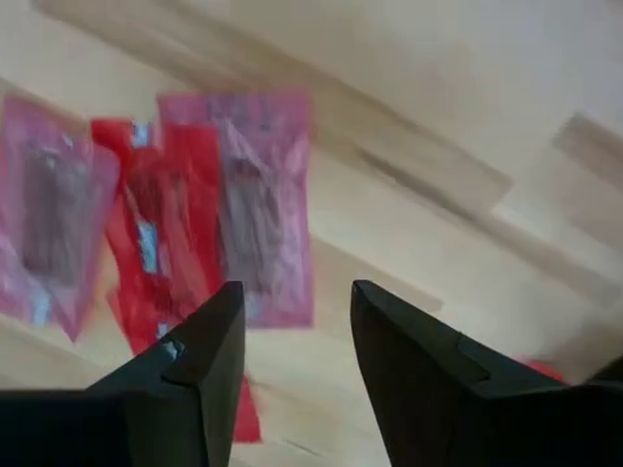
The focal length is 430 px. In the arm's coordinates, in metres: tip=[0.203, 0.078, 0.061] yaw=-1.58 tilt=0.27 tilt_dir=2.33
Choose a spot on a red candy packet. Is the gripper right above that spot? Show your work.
Red candy packet: at (55, 171)
Going straight down, the gripper lands at: (329, 188)
Offset right in the image ≈ -0.112 m
Offset up in the image ≈ 0.003 m
Image right, in the arm's axes = (cos(yaw), sin(yaw)) = (cos(-1.58), sin(-1.58)) = (-0.009, -1.000)
Image up, in the arm's axes = (-sin(yaw), cos(yaw)) = (1.000, -0.009)
Move = offset right × image right + offset up × image up = -0.112 × (-0.009, -1.000) + 0.003 × (1.000, -0.009) = (0.004, 0.112) m
Goal = tip + move = (0.203, 0.078) + (0.004, 0.112) = (0.207, 0.190) m
Distance to move = √(0.004² + 0.112²) = 0.112 m
Lined up (within 0.02 m)? 0.112 ≥ 0.02, so no
